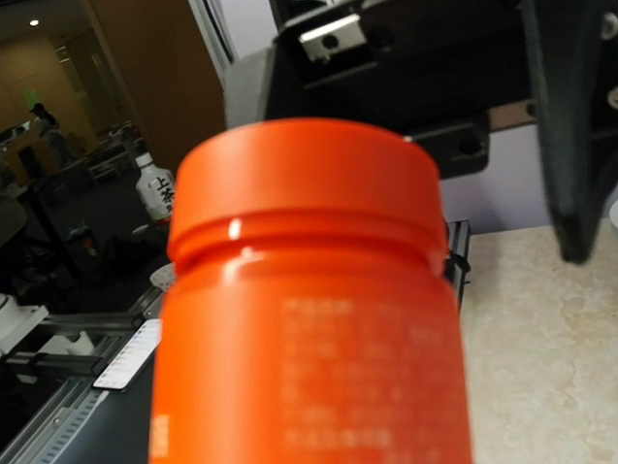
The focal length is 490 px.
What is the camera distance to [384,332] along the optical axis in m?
0.06

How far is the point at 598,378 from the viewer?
420 mm

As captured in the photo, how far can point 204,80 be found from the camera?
1.44m

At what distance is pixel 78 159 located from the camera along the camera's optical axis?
440.6 cm

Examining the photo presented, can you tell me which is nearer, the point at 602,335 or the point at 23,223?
the point at 602,335

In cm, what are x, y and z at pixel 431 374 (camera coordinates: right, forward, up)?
(1.6, 6.4, -1.9)

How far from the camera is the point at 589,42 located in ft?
0.30

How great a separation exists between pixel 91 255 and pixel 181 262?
12.341 feet

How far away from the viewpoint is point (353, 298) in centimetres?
6.2

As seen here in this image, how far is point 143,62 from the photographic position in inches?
57.76

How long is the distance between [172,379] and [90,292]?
3.15 metres

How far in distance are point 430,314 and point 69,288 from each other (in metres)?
3.40

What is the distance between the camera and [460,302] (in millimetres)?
593

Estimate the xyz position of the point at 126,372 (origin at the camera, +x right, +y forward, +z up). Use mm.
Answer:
(-266, 681, -204)

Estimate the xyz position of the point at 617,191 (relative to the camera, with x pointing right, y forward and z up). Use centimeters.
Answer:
(45.1, 65.3, 5.9)

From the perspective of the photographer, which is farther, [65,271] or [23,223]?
[65,271]

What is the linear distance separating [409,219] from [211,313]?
0.102 feet

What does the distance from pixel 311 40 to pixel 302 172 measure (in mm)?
113

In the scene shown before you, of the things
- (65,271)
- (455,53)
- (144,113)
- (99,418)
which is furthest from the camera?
(65,271)

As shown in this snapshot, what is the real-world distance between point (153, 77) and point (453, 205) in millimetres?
1107

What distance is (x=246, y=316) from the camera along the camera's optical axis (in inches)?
2.45

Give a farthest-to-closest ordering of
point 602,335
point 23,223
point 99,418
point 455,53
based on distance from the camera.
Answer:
1. point 23,223
2. point 99,418
3. point 602,335
4. point 455,53

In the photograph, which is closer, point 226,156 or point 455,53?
point 226,156
